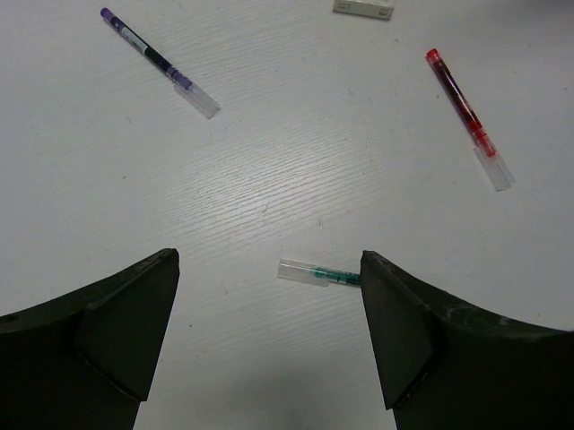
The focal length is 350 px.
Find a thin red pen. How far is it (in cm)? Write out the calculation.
Position in the image: (489, 157)
Opposite edges: (428, 52), (507, 188)
Size in the image = √((507 − 428)² + (188 − 52)²) = 157 px
True size ≈ 14.3 cm
Depth = focal length × true size ÷ size in the image = 350 × 14.3 ÷ 157 = 31.9 cm
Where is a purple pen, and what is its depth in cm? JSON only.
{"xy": [192, 93], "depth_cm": 31.4}
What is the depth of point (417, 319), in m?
0.085
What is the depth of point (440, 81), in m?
0.323
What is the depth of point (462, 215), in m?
0.306
